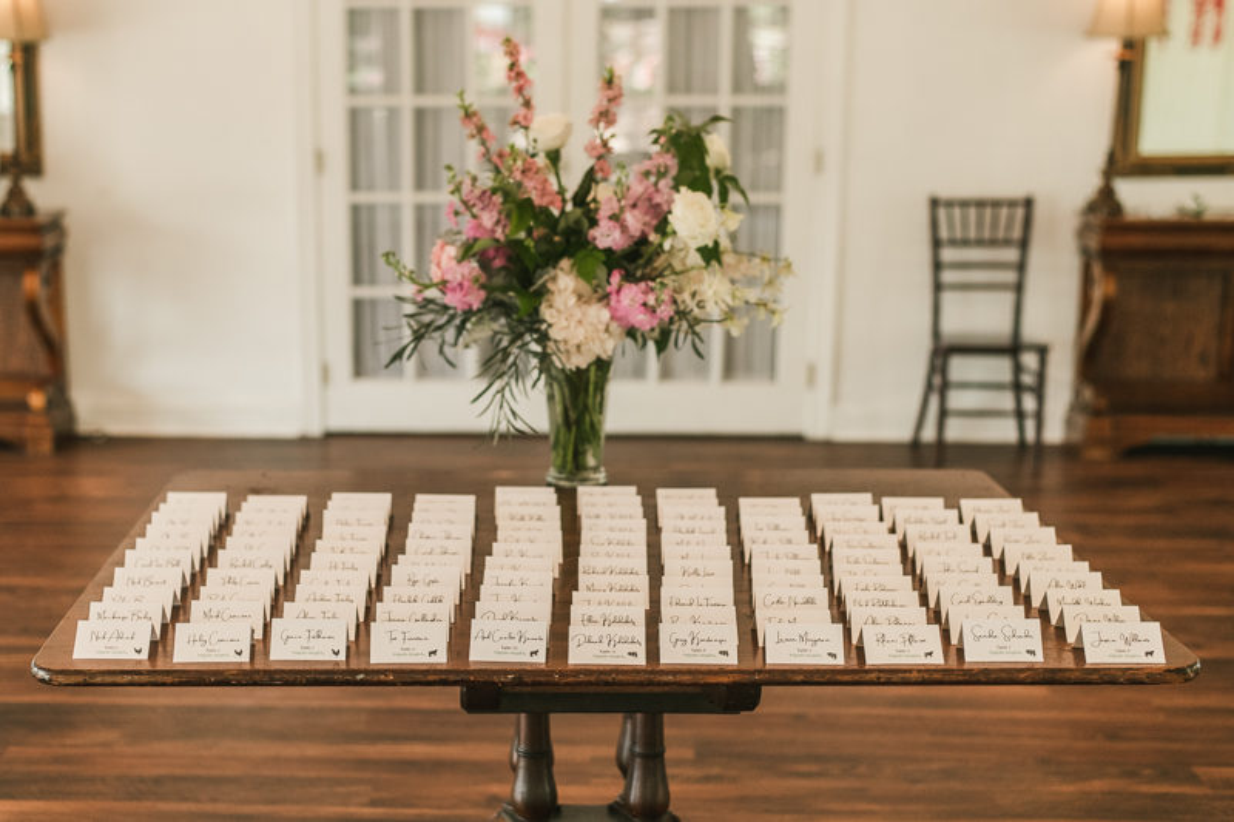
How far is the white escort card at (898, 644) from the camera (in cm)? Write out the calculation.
Edge pixels: (863, 645), (941, 644)
Actual size ≈ 8.7 cm
Size in the image = √((941 - 863)² + (645 - 644)²) = 78 px
Focal length ≈ 1230 px
Depth = focal length × actual size / size in the image = 1230 × 8.7 / 78 = 137.2 cm
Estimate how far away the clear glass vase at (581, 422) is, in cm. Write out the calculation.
Edge pixels: (577, 368), (577, 486)
Actual size ≈ 19.3 cm
Size in the image = 486 - 368 = 118 px
Depth = focal length × actual size / size in the image = 1230 × 19.3 / 118 = 201.2 cm
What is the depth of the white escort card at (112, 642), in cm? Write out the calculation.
Edge pixels: (75, 639), (150, 640)
Actual size ≈ 8.4 cm
Size in the image = √((150 - 75)² + (640 - 639)²) = 75 px
Depth = focal length × actual size / size in the image = 1230 × 8.4 / 75 = 137.8 cm
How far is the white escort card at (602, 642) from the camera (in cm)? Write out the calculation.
Edge pixels: (568, 644), (645, 644)
Actual size ≈ 8.8 cm
Size in the image = 645 - 568 = 77 px
Depth = focal length × actual size / size in the image = 1230 × 8.8 / 77 = 140.6 cm
